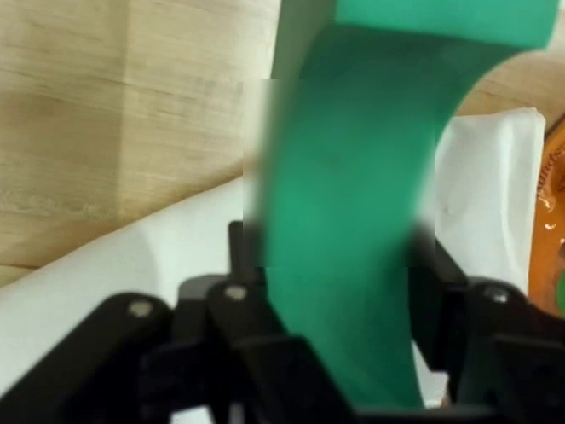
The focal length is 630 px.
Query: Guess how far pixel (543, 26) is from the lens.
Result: ~118 millimeters
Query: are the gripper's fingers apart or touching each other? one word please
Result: apart
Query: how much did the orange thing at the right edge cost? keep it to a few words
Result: can't tell from the photo
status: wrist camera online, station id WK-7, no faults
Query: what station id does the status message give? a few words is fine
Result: station id WK-7
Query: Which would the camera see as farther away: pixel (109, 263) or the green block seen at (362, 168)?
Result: Pixel (109, 263)
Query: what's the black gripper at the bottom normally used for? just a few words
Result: grabbing and holding things
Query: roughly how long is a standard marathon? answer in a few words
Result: about 42.2 kilometres
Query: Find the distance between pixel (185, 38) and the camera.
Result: ~275 millimeters
